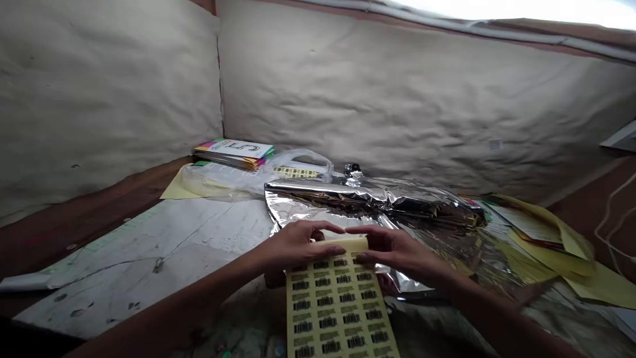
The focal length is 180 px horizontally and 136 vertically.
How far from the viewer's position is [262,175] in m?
0.497

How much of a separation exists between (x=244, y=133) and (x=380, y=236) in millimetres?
597

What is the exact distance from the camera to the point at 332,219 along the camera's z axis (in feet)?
1.521

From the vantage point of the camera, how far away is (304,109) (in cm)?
52.3

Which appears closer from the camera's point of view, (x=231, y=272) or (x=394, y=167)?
(x=231, y=272)

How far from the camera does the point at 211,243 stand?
13.49 inches

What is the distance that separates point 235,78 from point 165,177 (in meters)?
0.420

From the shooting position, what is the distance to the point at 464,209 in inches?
19.88

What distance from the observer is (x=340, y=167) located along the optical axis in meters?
0.668

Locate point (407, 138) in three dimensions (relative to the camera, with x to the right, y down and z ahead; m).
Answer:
(0.278, -0.167, 0.542)

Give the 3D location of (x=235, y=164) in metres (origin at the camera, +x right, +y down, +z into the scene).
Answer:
(-0.257, -0.061, 0.549)

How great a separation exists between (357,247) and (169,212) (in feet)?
1.298

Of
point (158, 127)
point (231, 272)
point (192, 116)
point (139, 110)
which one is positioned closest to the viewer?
point (231, 272)

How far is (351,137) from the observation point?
22.65 inches

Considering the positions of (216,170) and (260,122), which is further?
(260,122)

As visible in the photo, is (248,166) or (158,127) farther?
(248,166)

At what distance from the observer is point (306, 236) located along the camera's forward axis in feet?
0.912

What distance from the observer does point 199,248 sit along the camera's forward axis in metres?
0.330

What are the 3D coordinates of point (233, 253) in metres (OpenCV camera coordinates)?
(-0.151, 0.175, 0.331)

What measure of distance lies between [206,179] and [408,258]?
503 mm

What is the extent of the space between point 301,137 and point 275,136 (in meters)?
0.095

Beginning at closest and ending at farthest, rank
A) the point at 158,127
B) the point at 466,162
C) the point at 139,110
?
the point at 139,110 → the point at 158,127 → the point at 466,162

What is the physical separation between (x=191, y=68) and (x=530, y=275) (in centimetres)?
97.2
